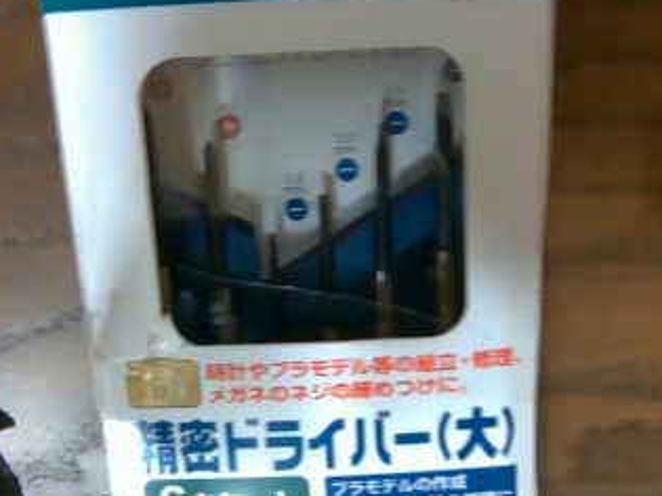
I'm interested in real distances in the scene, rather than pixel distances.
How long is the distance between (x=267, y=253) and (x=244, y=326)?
1.5 centimetres

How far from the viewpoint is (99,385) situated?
0.371 ft

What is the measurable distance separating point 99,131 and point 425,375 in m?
0.06

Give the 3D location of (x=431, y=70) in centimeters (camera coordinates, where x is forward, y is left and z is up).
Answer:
(11.8, -1.8, 3.1)

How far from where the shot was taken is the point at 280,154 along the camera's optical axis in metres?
0.12

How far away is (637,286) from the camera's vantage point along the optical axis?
0.13 meters

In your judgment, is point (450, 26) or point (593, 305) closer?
point (450, 26)

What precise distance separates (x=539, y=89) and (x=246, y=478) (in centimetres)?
7.9

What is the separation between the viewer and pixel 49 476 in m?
0.14

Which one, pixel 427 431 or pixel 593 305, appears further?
pixel 593 305

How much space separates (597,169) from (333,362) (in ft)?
0.20

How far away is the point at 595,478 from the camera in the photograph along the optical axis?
5.55 inches

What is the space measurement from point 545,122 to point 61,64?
7.4cm

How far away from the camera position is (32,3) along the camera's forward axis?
12.0 centimetres

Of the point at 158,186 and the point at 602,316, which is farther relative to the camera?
the point at 602,316

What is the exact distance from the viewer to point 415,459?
0.11m

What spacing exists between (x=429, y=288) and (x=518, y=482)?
36 mm

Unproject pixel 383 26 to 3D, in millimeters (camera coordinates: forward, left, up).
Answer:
(101, -8, 33)

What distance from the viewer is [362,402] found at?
0.367ft

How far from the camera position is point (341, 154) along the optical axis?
121 mm

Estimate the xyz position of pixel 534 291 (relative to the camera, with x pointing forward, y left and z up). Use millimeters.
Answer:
(110, -33, -7)
